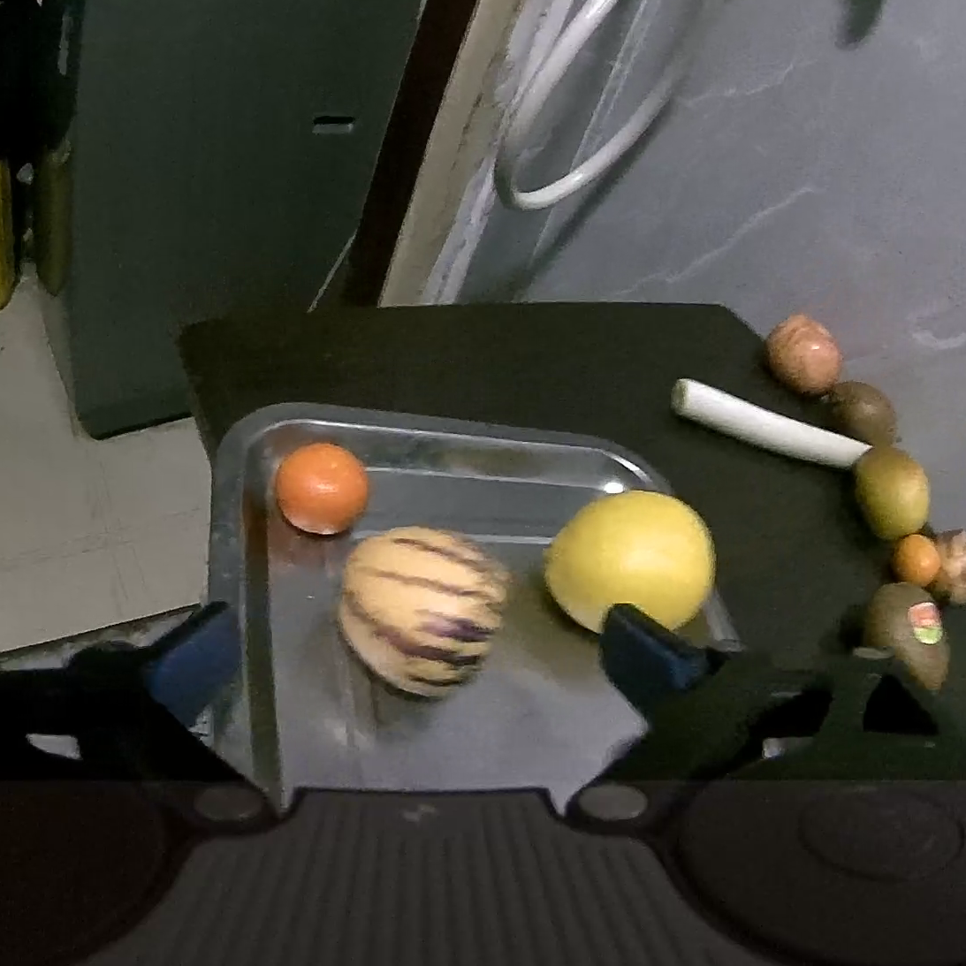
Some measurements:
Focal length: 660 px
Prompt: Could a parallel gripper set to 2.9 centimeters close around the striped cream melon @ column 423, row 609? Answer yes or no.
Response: No

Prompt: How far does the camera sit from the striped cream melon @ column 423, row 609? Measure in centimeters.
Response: Approx. 17.8 centimeters

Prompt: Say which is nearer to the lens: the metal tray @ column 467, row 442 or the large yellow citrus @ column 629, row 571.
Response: The large yellow citrus

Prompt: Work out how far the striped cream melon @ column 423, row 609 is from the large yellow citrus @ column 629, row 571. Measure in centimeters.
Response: Approx. 8.3 centimeters

